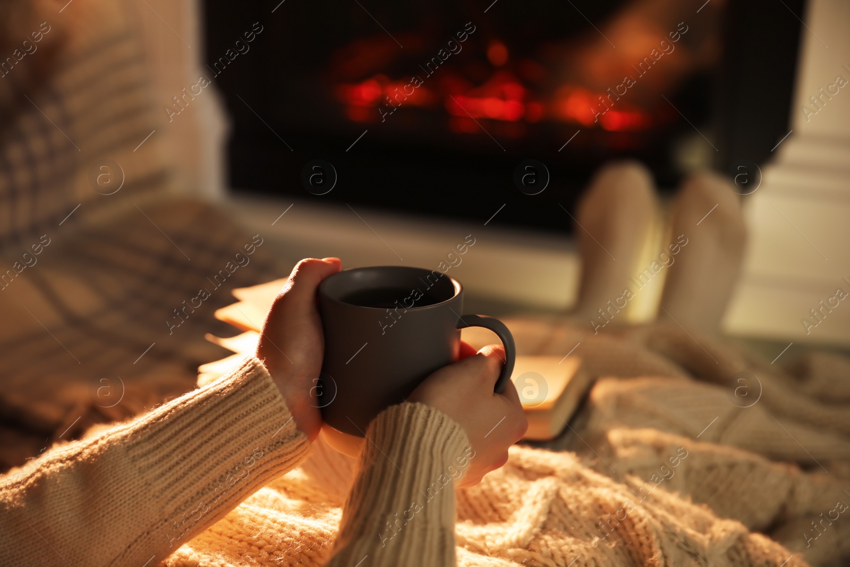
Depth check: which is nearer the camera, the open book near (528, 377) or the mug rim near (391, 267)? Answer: The mug rim.
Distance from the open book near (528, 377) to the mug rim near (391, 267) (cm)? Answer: Around 24.2 cm.
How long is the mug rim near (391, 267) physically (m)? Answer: Around 0.083 m.
